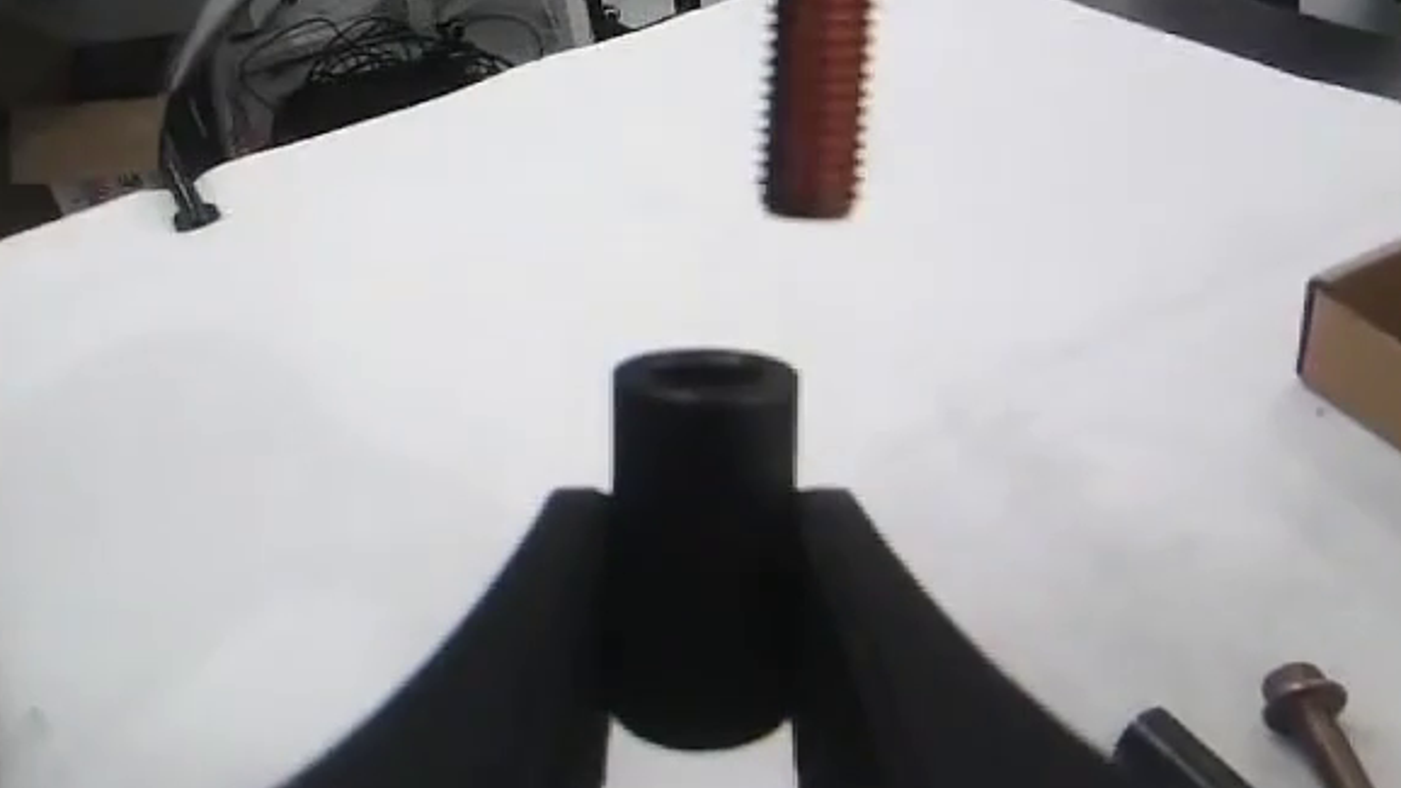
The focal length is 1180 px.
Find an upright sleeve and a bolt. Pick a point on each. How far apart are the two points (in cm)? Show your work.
Upright sleeve: at (701, 432), depth ≈ 10.5 cm
Bolt: at (815, 37), depth ≈ 11.2 cm
Gap across the image ≈ 3.8 cm
Depth gap = 11.2 − 10.5 = 0.7 cm
Straight-line distance = √(gap across the image² + depth gap²) = √(3.8² + 0.7²) = 3.9 cm
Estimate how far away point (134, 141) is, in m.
1.780
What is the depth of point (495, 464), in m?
0.416
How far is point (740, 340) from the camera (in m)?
0.460
